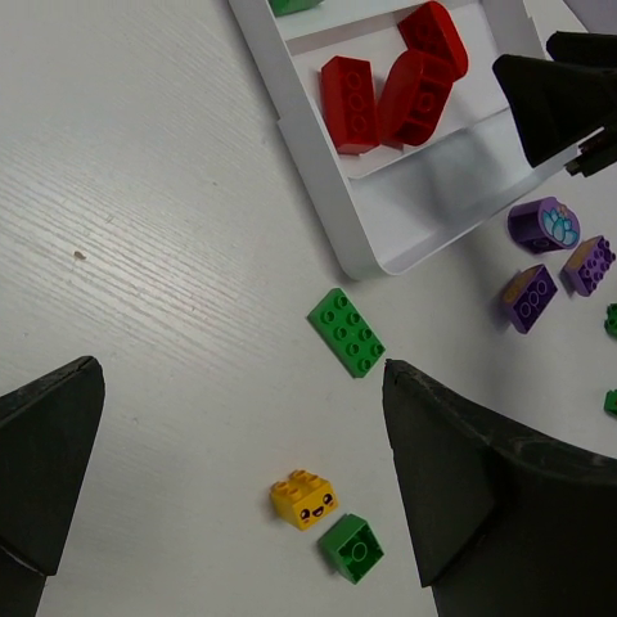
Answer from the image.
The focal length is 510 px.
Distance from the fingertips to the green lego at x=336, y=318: 9 in.
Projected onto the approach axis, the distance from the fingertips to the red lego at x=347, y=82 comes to 11 in.
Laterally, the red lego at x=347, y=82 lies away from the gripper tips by 3 in right.
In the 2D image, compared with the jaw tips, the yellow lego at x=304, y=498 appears lower.
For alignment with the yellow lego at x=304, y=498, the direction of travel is right.
